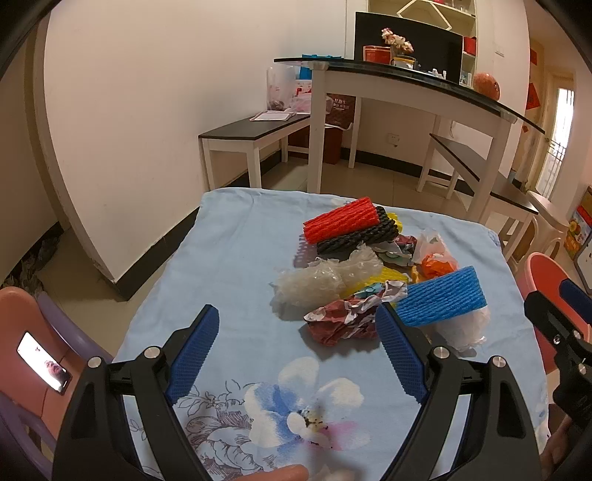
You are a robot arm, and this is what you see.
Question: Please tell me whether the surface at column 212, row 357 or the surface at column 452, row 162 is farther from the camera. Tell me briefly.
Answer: the surface at column 452, row 162

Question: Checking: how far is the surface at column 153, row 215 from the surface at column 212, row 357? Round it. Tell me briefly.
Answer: Looks like 82 cm.

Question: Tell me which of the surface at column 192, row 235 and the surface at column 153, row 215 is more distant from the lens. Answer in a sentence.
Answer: That would be the surface at column 153, row 215.

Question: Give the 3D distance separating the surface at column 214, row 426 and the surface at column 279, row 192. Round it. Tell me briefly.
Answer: About 33 cm.

